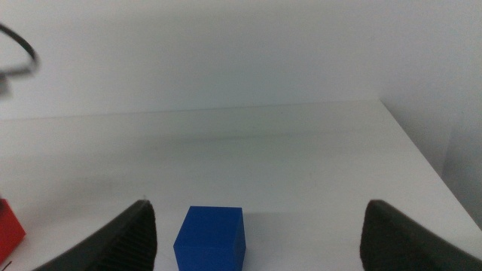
How far in front of the tool tip does the red cube at (x=12, y=232) sit along the gripper's axis, ignoring sideways offset (centimetres)? Answer in a sentence.
Answer:
Along where the gripper points, the separation between its tips and the red cube at (x=12, y=232) is 20 cm.
How far in front of the tool tip does the blue cube at (x=209, y=244) sit along the gripper's axis, ignoring sideways offset (centimetres)? Answer in a sentence.
Answer:
Along where the gripper points, the separation between its tips and the blue cube at (x=209, y=244) is 13 cm.
Could you tell me the side and height adjustment to line the gripper up with the blue cube at (x=209, y=244) (centimetres)? Answer in a sentence.
Answer:
For the TCP to aim directly at the blue cube at (x=209, y=244), the required in-plane correction is 3 cm left and 11 cm down.
Sideways distance, fingertips to the red cube at (x=12, y=232) (centimetres)? Answer in a sentence.
Answer:
Centering the tool tip on the red cube at (x=12, y=232) calls for a sideways translation of 24 cm left.
Looking through the wrist camera, do I go up or down to face the red cube at (x=12, y=232) head-on? Answer in a sentence.
Answer:
For pointing at the red cube at (x=12, y=232), the required shift in the wrist image is down.
